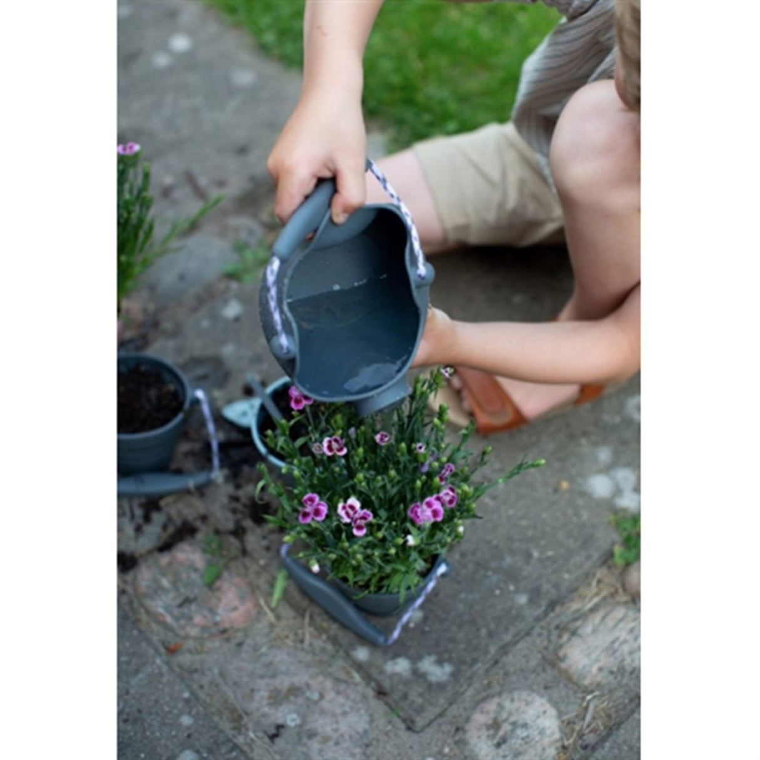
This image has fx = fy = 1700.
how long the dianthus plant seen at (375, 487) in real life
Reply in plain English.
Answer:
I'd say 0.20 m.
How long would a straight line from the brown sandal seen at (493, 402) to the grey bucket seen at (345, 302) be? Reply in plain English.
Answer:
The distance is about 0.27 m.
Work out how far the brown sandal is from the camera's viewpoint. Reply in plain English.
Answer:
Maybe 1.41 m.
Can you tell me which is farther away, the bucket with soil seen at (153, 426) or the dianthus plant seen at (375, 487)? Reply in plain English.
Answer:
The bucket with soil is farther.
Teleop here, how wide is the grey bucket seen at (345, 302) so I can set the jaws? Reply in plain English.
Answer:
0.12 m wide.
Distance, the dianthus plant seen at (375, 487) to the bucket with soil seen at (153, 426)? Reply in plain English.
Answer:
It comes to 0.26 m.
